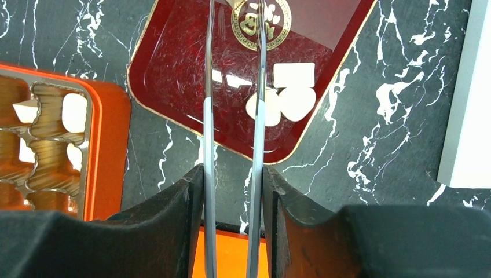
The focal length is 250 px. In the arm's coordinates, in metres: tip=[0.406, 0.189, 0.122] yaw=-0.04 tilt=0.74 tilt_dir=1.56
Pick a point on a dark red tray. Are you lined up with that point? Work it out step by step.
Dark red tray: at (166, 70)
Going straight down, the gripper lands at: (238, 148)
Gap right in the picture ≈ -0.068 m
Gap up in the picture ≈ 0.072 m
Picture right, in the arm's axes = (cos(yaw), sin(yaw)) = (cos(-0.04), sin(-0.04)) = (0.999, -0.040)
Picture up, in the arm's axes = (-sin(yaw), cos(yaw)) = (0.040, 0.999)
Move = gap right × picture right + gap up × picture up = -0.068 × (0.999, -0.040) + 0.072 × (0.040, 0.999) = (-0.065, 0.075) m
Goal = tip + move = (0.406, 0.189) + (-0.065, 0.075) = (0.341, 0.264) m
Distance to move = √((-0.065)² + 0.075²) = 0.099 m
Lined up (within 0.02 m)? 0.099 ≥ 0.02, so no
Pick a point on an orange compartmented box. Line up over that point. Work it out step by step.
Orange compartmented box: at (65, 113)
Going straight down, the gripper lands at: (238, 148)
Gap right in the picture ≈ -0.147 m
Gap up in the picture ≈ 0.033 m
Picture right, in the arm's axes = (cos(yaw), sin(yaw)) = (cos(-0.04), sin(-0.04)) = (0.999, -0.040)
Picture up, in the arm's axes = (-sin(yaw), cos(yaw)) = (0.040, 0.999)
Move = gap right × picture right + gap up × picture up = -0.147 × (0.999, -0.040) + 0.033 × (0.040, 0.999) = (-0.146, 0.039) m
Goal = tip + move = (0.406, 0.189) + (-0.146, 0.039) = (0.260, 0.228) m
Distance to move = √((-0.146)² + 0.039²) = 0.151 m
Lined up already (within 0.02 m)? 0.151 ≥ 0.02, so no
